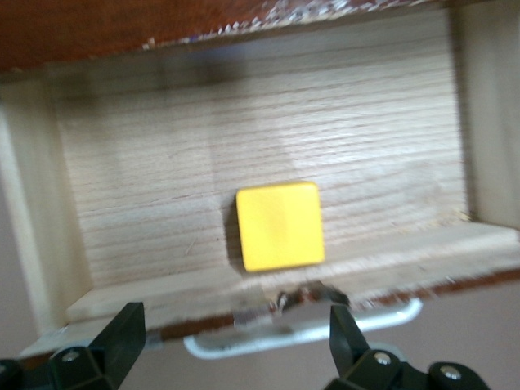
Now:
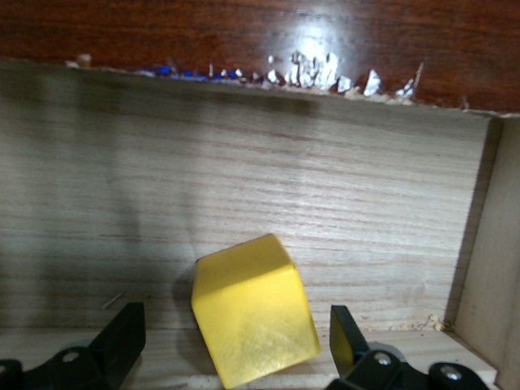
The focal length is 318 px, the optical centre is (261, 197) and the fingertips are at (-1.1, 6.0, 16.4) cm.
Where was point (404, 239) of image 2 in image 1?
[407, 149]
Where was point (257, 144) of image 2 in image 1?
[269, 102]
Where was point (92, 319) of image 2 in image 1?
[180, 265]
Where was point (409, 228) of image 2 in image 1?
[408, 138]
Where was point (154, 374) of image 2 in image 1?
[219, 286]
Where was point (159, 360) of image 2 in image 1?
[223, 277]
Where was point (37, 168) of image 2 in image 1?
[121, 159]
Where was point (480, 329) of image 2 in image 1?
[497, 205]
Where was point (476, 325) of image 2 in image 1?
[493, 203]
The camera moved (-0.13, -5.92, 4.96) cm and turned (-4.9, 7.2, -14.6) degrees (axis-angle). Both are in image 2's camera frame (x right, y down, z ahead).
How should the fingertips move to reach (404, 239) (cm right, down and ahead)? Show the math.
Match in image 1: (407, 149)
Lens distortion: small
Corrected for the turn = (407, 149) rotated by (4.9, -7.2, 14.6) degrees = (373, 156)
Shift in y = 156 − 239 = -83 px
Pixels from centre = 156 − 197 = -41 px
Depth = (focal length × move down − pixels from centre × move ahead) ÷ shift = (318 × (-5.92) − (-41) × 4.96) ÷ (-83) = (-1882.56 − (-203.36)) ÷ (-83) = -1679.2 ÷ (-83) = 20.2 cm
Right of the camera = (x − centre x) × depth ÷ focal length = (404 − 261) × 20.2 ÷ 318 = 9.1 cm
Down from the camera = (y − centre y) × depth ÷ focal length = (239 − 197) × 20.2 ÷ 318 = 2.7 cm
Offset = (right, down, depth) − fingertips = (9.1, 2.7, 20.2) − (-1.1, 6.0, 16.4) = (10.2, -3.3, 3.8) cm
Between the fingers? no
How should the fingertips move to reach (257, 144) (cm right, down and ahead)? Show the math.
Match in image 1: (269, 102)
Lens distortion: small
Corrected for the turn = (269, 102) rotated by (4.9, -7.2, 14.6) degrees = (257, 72)
Shift in y = 72 − 144 = -72 px
Pixels from centre = 72 − 197 = -125 px
Depth = (focal length × move down − pixels from centre × move ahead) ÷ shift = (318 × (-5.92) − (-125) × 4.96) ÷ (-72) = (-1882.56 − (-620)) ÷ (-72) = -1262.56 ÷ (-72) = 17.5 cm
Right of the camera = (x − centre x) × depth ÷ focal length = (257 − 261) × 17.5 ÷ 318 = -0.2 cm
Down from the camera = (y − centre y) × depth ÷ focal length = (144 − 197) × 17.5 ÷ 318 = -2.9 cm
Offset = (right, down, depth) − fingertips = (-0.2, -2.9, 17.5) − (-1.1, 6.0, 16.4) = (0.9, -8.9, 1.1) cm
Between the fingers? no
